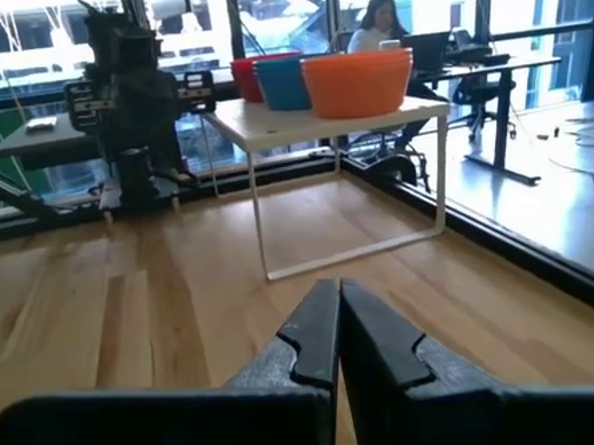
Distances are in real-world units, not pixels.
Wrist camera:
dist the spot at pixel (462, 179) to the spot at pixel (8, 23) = 3.13 m
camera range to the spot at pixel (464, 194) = 2.72 m
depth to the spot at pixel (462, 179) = 2.96 m
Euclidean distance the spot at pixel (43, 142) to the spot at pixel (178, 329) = 0.84 m
